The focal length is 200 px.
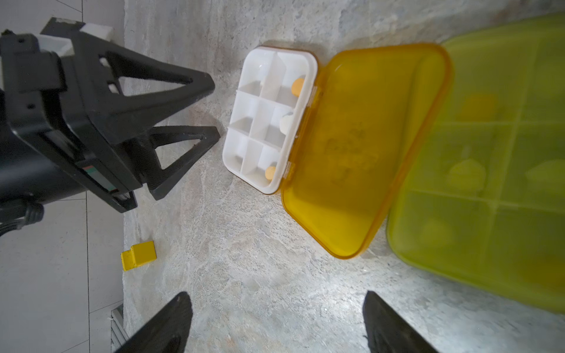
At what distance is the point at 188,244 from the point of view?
0.862 ft

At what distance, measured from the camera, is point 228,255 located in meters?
0.214

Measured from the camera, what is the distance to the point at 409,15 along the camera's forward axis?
0.110 metres

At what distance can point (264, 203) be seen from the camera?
0.181 meters

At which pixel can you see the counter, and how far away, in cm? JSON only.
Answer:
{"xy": [244, 251], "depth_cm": 19.9}

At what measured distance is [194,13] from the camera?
0.236 meters

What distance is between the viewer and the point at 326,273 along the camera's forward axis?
0.147 m

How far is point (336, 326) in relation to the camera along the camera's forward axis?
144mm

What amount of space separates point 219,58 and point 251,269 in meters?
0.205

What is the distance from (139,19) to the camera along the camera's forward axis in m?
0.331

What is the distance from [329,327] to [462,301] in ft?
0.275

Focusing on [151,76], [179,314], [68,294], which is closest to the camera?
[179,314]

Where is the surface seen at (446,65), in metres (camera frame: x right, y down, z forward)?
(0.075, -0.049, 0.085)

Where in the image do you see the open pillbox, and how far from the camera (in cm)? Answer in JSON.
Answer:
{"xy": [269, 122], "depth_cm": 17.0}

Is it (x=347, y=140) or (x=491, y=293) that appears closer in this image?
(x=491, y=293)

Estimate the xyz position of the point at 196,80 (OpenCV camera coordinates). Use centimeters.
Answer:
(-5.4, -7.0, 13.9)

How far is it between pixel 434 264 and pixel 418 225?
18 millimetres

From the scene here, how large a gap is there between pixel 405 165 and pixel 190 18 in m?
0.285

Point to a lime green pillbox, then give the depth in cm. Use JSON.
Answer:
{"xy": [489, 168], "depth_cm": 8.0}

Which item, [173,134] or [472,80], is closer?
[472,80]
